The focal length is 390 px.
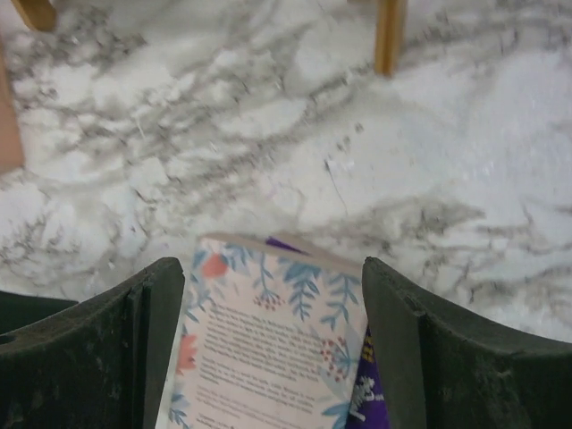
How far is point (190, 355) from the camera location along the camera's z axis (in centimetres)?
28.1

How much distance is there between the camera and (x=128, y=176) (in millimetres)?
360

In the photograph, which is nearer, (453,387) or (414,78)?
(453,387)

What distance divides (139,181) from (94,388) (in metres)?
0.298

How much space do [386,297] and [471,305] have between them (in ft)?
0.579

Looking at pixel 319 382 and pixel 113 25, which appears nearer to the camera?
pixel 319 382

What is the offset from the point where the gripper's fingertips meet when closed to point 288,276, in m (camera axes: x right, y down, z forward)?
(0.007, 0.021, 0.103)

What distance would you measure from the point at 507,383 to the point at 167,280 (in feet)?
0.340

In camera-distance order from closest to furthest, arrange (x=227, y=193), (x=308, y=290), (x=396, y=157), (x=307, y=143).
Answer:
(x=308, y=290)
(x=396, y=157)
(x=307, y=143)
(x=227, y=193)

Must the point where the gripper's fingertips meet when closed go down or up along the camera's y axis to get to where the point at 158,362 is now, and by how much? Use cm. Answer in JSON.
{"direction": "down", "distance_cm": 2.7}

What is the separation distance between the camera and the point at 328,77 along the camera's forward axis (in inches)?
11.20

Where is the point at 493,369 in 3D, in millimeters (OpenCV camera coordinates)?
(29, 22, 54)

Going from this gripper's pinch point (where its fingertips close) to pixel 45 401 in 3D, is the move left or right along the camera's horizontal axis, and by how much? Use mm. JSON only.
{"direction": "left", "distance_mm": 35}

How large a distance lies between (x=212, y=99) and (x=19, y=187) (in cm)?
25.8

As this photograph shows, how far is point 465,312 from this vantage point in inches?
3.60

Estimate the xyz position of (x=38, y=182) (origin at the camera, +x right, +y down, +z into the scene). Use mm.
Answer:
(-262, -34, 406)

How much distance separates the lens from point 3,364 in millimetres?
55

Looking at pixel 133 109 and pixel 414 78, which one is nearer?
pixel 414 78

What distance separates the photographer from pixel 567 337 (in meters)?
0.237

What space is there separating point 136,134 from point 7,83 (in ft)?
0.615

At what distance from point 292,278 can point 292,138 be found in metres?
0.109

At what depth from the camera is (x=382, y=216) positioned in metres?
0.275

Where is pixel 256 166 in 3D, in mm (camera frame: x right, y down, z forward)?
(-24, -38, 310)

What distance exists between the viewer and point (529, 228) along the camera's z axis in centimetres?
24.1

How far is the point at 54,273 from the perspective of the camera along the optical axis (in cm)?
40.5

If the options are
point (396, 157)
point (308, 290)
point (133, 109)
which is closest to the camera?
point (308, 290)

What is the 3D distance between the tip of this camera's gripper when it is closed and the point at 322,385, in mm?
138
